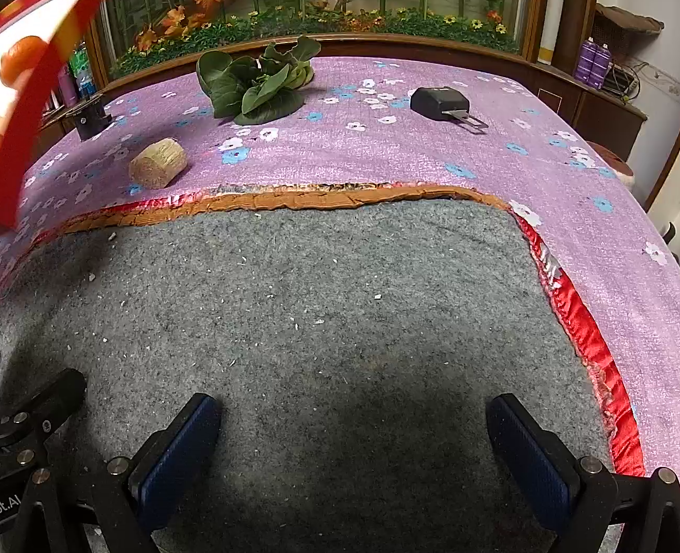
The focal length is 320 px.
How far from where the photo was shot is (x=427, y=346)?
122 millimetres

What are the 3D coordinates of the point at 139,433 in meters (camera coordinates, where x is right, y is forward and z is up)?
(-0.081, 0.099, -0.060)

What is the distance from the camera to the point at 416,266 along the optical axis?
148mm

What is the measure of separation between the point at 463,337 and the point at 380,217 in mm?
78

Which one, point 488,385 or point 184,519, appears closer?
point 184,519

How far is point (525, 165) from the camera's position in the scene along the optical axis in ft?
0.760

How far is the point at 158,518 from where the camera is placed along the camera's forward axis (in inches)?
2.05

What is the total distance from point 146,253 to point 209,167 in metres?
0.098

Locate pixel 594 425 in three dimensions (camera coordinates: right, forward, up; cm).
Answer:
(10.4, 9.0, -5.8)

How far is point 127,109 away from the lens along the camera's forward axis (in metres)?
0.437

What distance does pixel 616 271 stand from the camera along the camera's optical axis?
0.150m

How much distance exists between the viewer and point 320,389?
0.372 ft

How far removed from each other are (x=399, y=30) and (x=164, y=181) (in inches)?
47.33

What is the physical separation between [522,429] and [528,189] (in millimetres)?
192

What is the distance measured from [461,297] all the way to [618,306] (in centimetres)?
10.7

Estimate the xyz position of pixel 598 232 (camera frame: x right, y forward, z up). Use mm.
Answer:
(182, 173, 36)

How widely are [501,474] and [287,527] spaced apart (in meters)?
0.076

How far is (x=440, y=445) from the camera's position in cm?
9.7

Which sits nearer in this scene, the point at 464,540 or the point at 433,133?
the point at 464,540

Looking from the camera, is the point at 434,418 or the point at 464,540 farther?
the point at 434,418

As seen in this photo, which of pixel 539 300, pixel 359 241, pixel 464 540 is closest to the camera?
pixel 464 540

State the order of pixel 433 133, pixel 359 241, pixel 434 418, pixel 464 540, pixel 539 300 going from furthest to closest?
pixel 433 133
pixel 359 241
pixel 539 300
pixel 434 418
pixel 464 540

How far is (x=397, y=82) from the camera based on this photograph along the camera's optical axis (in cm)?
37.6
